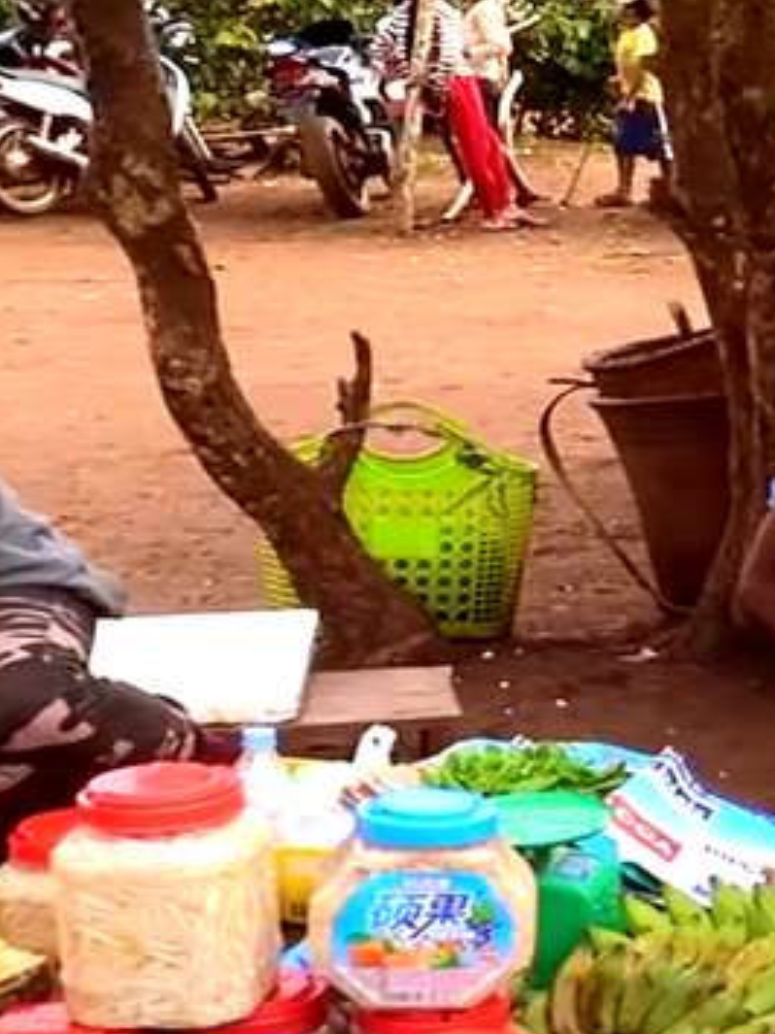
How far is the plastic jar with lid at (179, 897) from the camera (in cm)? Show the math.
Opposite edges: (164, 762), (164, 1032)
Actual size ≈ 30.9 cm
Apparent size = 1032 - 762 = 270 px
Focal length ≈ 2380 px
Depth = focal length * actual size / apparent size = 2380 * 30.9 / 270 = 272.4 cm
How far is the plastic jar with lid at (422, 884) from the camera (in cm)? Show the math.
Opposite edges: (311, 899), (538, 899)
Actual size ≈ 26.6 cm
Apparent size = 538 - 311 = 227 px
Depth = focal length * actual size / apparent size = 2380 * 26.6 / 227 = 278.9 cm
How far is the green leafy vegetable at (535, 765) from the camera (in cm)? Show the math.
Opposite edges: (419, 770), (626, 770)
Actual size ≈ 34.0 cm
Apparent size = 626 - 419 = 207 px
Depth = focal length * actual size / apparent size = 2380 * 34.0 / 207 = 390.9 cm
